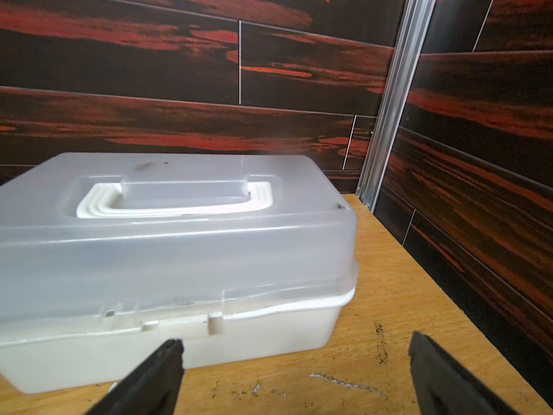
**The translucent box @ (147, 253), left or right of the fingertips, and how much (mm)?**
94 mm left

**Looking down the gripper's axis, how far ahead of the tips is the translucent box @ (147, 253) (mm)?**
about 66 mm

